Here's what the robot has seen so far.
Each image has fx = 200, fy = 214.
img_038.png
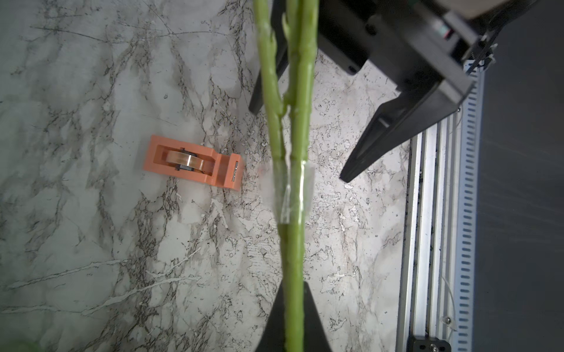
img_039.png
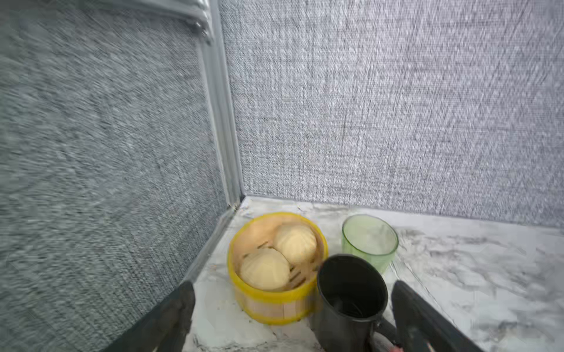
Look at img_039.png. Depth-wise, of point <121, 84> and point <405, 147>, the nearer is point <121, 84>.
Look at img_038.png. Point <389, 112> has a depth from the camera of 13.6 centimetres.
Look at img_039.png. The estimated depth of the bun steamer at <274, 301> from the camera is 25.1 centimetres.
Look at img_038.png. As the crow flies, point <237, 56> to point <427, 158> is 36.9 centimetres.
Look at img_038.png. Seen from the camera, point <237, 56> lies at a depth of 32.6 centimetres.
